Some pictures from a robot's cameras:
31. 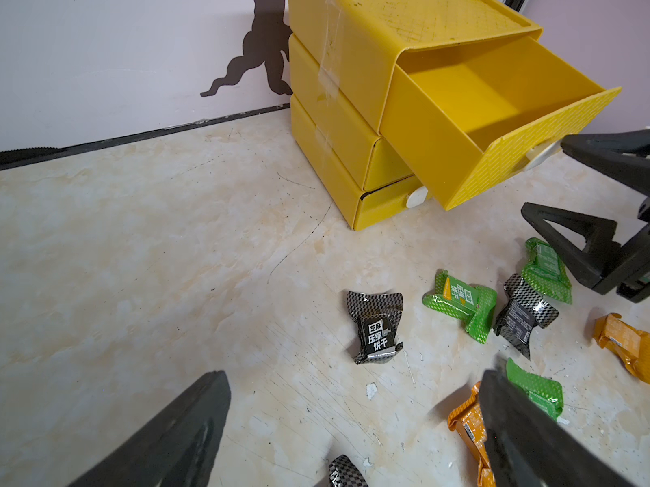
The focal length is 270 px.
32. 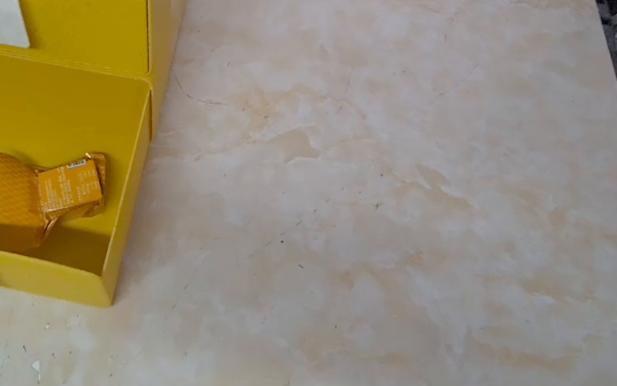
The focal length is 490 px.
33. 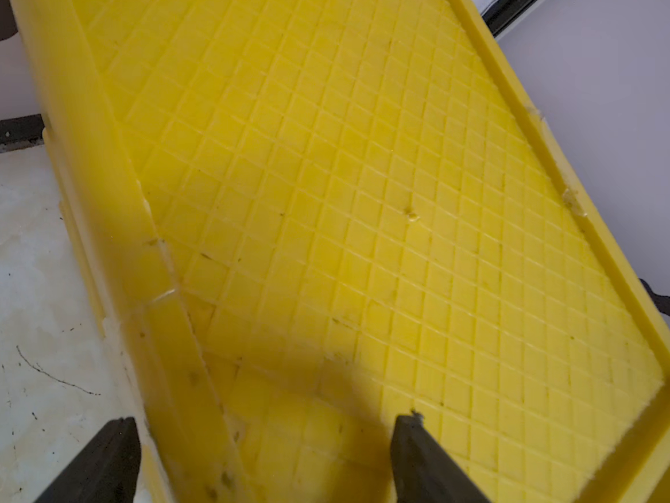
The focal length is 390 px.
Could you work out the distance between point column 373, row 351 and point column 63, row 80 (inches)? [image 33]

4 inches

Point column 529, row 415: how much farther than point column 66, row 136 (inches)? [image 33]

2 inches

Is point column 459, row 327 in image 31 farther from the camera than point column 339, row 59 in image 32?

No

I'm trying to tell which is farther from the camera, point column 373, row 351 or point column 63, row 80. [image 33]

Point column 373, row 351

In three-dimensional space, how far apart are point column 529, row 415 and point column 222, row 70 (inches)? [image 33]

5 inches

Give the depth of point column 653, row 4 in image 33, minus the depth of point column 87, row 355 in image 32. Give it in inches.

10 inches

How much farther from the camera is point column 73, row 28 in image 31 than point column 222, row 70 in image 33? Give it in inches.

10 inches

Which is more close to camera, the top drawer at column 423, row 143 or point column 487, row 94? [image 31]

The top drawer at column 423, row 143

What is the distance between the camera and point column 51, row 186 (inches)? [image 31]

15 inches

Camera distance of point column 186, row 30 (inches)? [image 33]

4 inches

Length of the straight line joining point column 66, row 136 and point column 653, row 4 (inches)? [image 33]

27 inches

